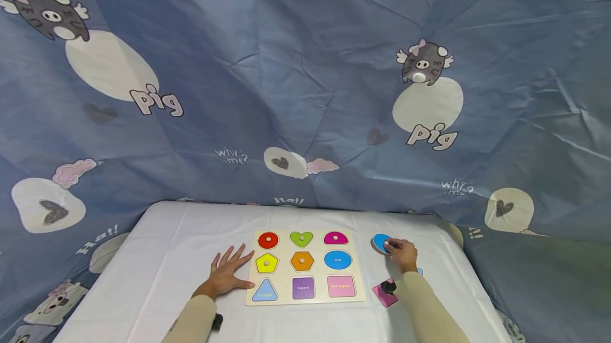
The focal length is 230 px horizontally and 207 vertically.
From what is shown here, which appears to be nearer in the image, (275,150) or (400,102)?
(400,102)

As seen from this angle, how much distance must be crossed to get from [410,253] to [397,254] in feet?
0.12

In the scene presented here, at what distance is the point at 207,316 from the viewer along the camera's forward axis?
43.1 centimetres

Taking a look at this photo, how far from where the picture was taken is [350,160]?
576mm

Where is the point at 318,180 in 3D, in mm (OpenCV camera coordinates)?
(21, 27, 629)

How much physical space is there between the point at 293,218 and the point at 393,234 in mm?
329

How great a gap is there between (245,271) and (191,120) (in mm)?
434

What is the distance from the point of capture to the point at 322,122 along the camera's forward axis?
50.1 cm

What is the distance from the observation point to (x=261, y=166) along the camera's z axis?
0.61 m

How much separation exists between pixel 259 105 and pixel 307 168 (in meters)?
0.22

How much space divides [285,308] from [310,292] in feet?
0.23

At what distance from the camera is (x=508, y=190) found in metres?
0.56

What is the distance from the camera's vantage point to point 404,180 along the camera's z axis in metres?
0.62

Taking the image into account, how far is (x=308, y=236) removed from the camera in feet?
2.25

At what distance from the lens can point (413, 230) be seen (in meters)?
0.76

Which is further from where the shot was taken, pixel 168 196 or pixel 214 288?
pixel 168 196

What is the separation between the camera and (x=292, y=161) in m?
0.58

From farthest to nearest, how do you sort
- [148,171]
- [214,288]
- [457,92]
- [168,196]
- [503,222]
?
[168,196]
[148,171]
[503,222]
[214,288]
[457,92]

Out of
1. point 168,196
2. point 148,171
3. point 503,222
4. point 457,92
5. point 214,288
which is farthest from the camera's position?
point 168,196

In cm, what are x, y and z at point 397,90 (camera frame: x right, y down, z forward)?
(16.7, -17.4, 44.4)

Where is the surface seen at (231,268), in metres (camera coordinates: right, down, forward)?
(-0.193, 0.264, 0.555)

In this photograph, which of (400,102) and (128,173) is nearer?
(400,102)

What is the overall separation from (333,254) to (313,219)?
0.14 metres
